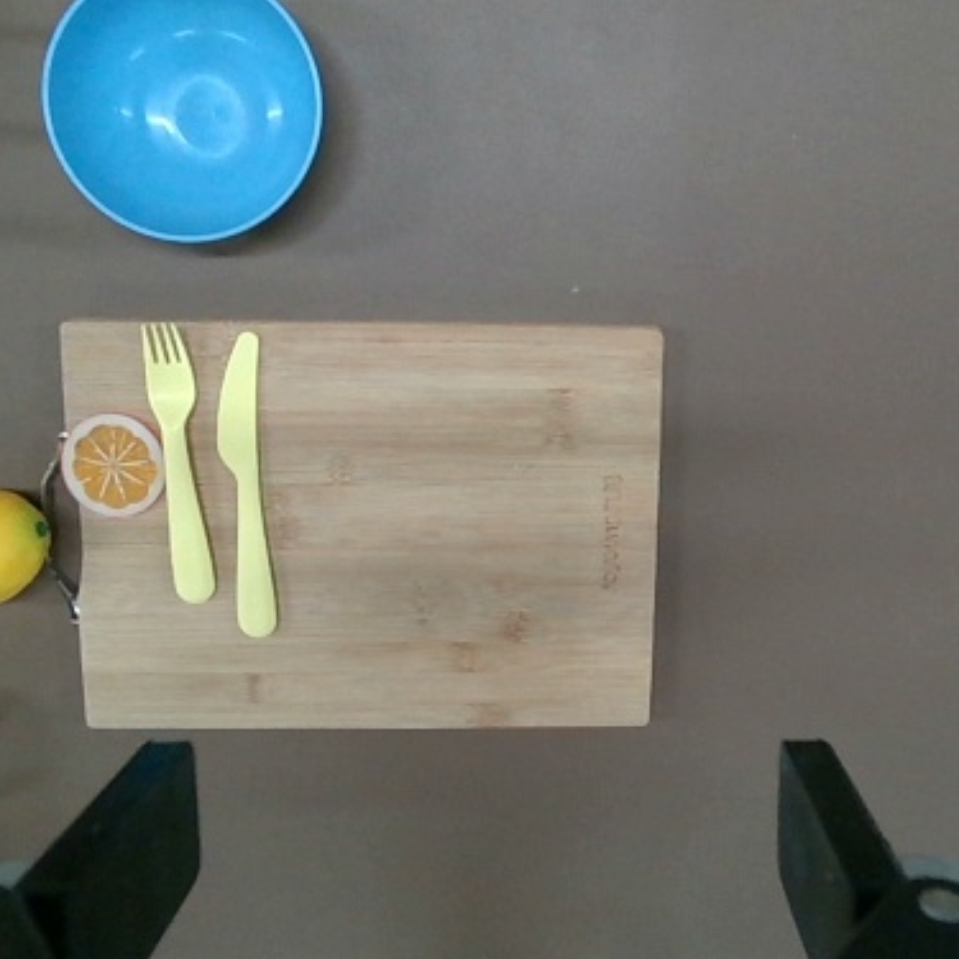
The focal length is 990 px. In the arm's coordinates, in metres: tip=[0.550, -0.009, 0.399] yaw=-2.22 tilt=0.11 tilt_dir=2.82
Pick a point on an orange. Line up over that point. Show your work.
Orange: pixel (111, 453)
Going straight down, the gripper lands at: (509, 367)
Error right in the image ≈ -0.221 m
Error up in the image ≈ -0.043 m
Image right, in the arm's axes = (cos(yaw), sin(yaw)) = (cos(-2.22), sin(-2.22)) = (-0.605, -0.797)
Image up, in the arm's axes = (-sin(yaw), cos(yaw)) = (0.797, -0.605)
Move = error right · image right + error up · image up = -0.221 · (-0.605, -0.797) + (-0.043) · (0.797, -0.605) = (0.099, 0.202) m
Goal = tip + move = (0.550, -0.009) + (0.099, 0.202) = (0.649, 0.193) m
Distance to move = √(0.099² + 0.202²) = 0.225 m
Lined up already (within 0.02 m)? 0.225 ≥ 0.02, so no
